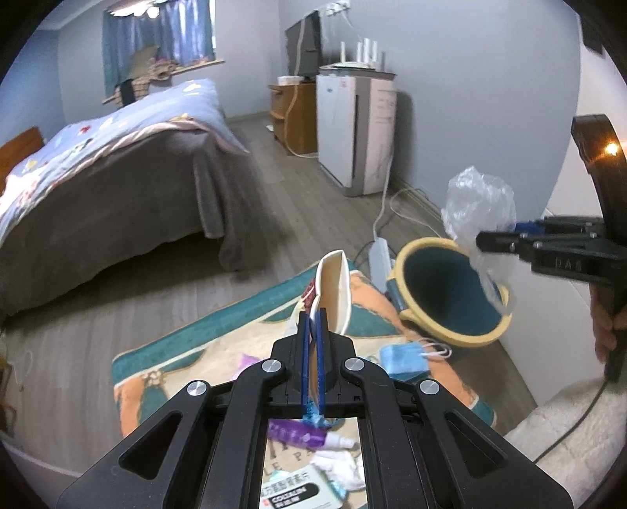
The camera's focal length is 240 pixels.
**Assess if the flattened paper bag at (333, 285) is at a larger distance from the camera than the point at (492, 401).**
no

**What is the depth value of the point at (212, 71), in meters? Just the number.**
2.06

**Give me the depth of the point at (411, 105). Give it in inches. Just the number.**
33

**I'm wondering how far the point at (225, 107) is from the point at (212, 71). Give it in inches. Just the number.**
21

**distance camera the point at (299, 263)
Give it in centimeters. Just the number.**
80

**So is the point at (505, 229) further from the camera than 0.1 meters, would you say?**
yes

